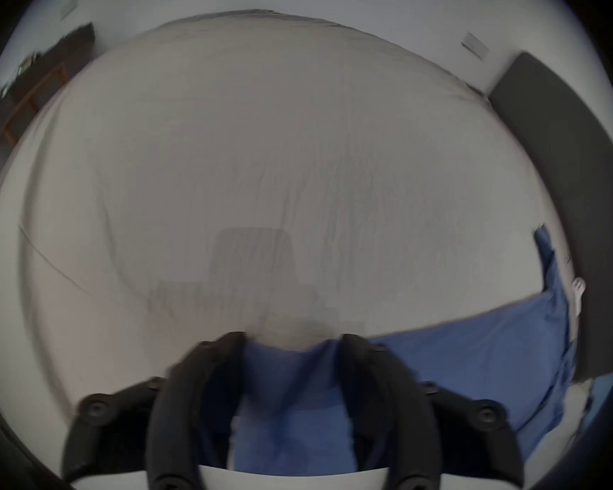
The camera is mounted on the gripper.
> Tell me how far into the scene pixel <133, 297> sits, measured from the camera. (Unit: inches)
3.9 inches.
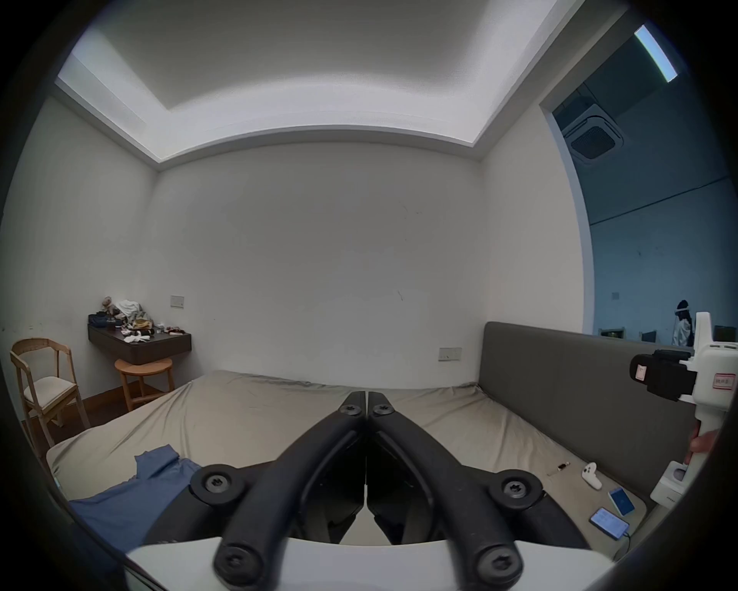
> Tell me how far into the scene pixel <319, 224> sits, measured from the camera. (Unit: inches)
57.0 inches.
